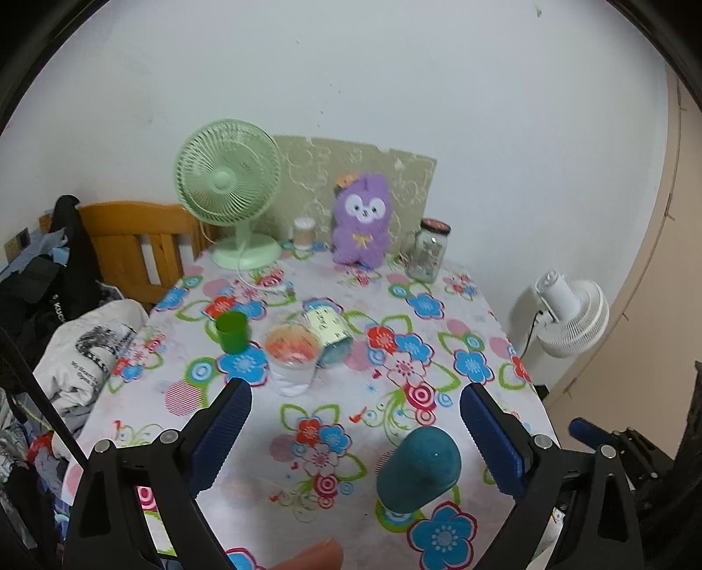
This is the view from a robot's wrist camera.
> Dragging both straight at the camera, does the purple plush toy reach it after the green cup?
yes
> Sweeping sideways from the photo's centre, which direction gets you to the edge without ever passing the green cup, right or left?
right
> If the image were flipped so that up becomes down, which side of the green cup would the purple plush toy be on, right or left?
right
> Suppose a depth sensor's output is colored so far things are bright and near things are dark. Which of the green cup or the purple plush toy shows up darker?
the green cup
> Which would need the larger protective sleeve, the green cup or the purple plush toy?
the purple plush toy
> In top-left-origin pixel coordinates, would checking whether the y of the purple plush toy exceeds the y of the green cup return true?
no
